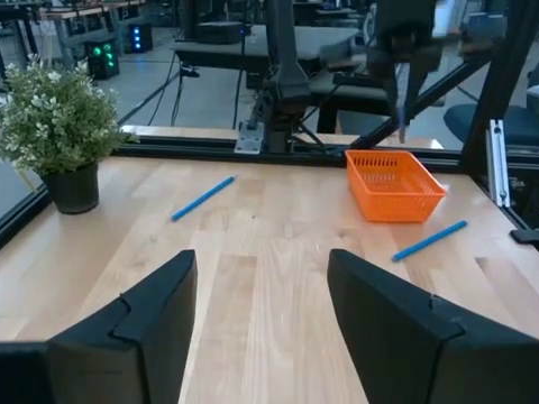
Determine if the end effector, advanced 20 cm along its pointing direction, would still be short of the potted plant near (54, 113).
yes
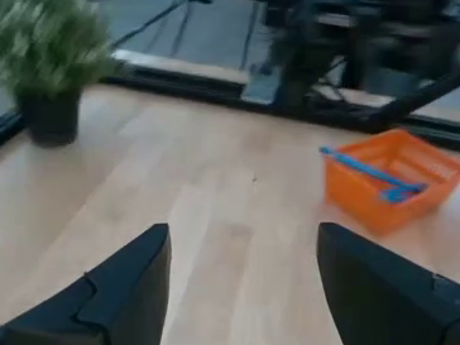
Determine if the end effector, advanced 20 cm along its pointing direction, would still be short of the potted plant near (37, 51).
yes
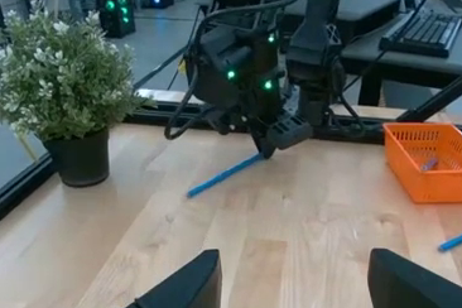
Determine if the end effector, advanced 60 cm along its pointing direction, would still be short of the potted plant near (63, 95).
no
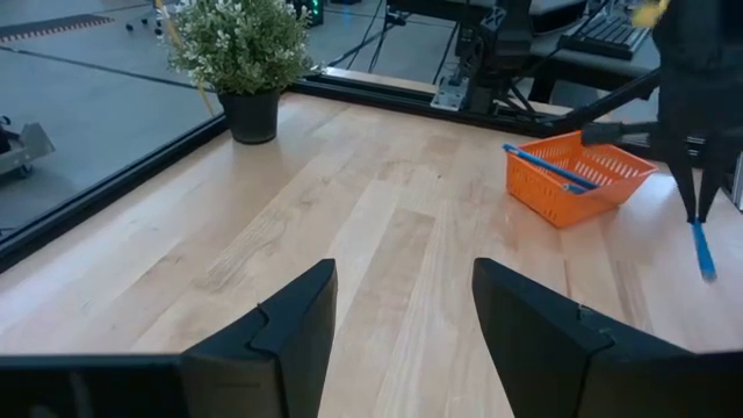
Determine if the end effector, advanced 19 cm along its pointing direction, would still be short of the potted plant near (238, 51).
yes
